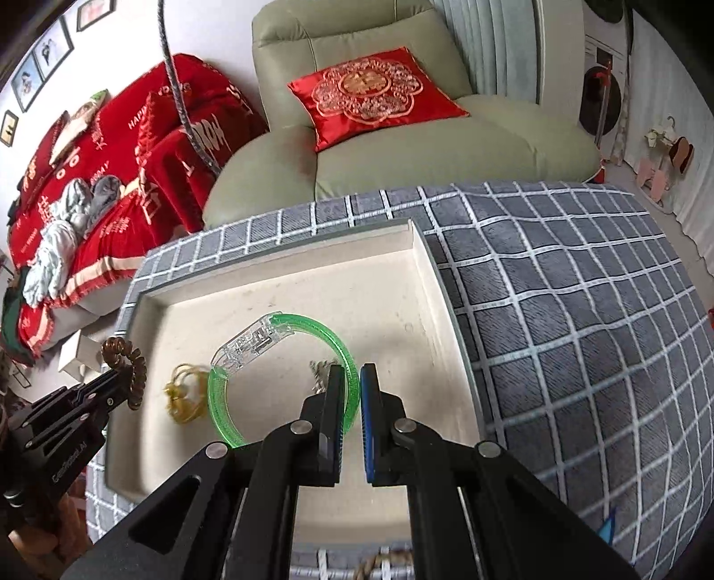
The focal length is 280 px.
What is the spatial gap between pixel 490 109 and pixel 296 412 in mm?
833

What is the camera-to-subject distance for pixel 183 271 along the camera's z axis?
0.959ft

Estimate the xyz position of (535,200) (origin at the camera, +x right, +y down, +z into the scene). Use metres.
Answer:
(0.204, -0.114, 0.234)

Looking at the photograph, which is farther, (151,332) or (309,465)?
(151,332)

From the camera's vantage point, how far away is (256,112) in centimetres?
108.5

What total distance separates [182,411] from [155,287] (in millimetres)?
139

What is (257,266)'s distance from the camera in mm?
230

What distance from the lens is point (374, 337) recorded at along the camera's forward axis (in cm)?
19.1

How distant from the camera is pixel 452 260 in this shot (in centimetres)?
21.4

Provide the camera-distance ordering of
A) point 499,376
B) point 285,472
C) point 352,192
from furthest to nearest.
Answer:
1. point 352,192
2. point 499,376
3. point 285,472

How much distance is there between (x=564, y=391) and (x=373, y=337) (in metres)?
0.144

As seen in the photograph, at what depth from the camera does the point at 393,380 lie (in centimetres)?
17.1

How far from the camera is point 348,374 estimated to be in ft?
0.417

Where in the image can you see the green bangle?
(286, 356)

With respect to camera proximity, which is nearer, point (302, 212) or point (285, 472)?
point (285, 472)

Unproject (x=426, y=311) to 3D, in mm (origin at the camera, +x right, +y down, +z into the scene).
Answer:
(56, 4, 192)

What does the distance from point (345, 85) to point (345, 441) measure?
31.53 inches

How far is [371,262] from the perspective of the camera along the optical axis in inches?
8.95
